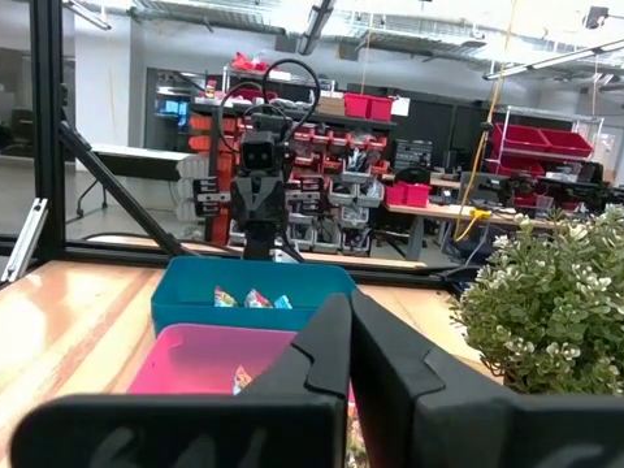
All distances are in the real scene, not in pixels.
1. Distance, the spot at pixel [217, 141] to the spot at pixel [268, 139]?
Approximately 2.12m.
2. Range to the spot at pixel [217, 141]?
Approximately 2.58m.
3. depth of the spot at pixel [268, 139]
Approximately 0.57m.
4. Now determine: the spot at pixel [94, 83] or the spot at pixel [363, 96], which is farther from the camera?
The spot at pixel [94, 83].
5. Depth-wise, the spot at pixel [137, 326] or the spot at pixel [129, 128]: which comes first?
The spot at pixel [137, 326].
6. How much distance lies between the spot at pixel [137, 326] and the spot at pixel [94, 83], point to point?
Approximately 4.77m.
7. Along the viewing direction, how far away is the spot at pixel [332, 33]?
Approximately 4.52m.
